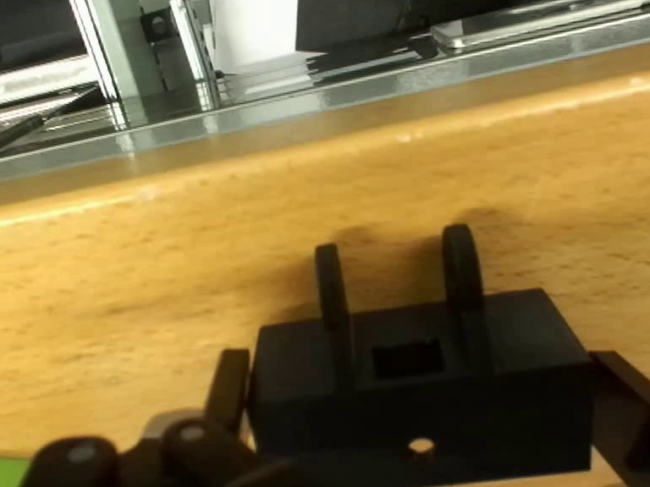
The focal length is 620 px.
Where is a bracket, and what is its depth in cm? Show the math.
Pixel: (420, 402)
Opposite edges: (250, 377), (579, 341)
Size in the image = √((579 - 250)² + (377 - 341)²) = 331 px
Physical size ≈ 7.3 cm
Distance = focal length × physical size / size in the image = 620 × 7.3 / 331 = 13.7 cm
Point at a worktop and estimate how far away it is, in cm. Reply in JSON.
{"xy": [77, 315], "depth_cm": 17.1}
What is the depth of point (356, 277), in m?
0.16
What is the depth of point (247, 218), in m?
0.16
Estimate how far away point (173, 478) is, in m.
0.11
